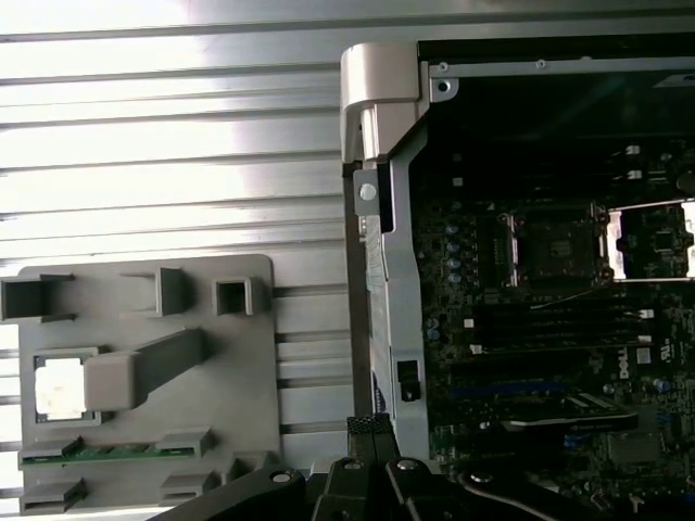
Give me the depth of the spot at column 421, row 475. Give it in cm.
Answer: 10.6cm.
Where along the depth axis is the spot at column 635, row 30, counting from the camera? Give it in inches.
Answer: 15.4in.
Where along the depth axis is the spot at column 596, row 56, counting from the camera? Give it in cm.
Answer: 21.5cm.
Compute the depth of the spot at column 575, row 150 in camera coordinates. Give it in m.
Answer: 0.363m.
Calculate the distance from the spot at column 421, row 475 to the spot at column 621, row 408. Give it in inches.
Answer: 10.3in.
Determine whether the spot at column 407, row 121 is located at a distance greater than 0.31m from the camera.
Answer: No.
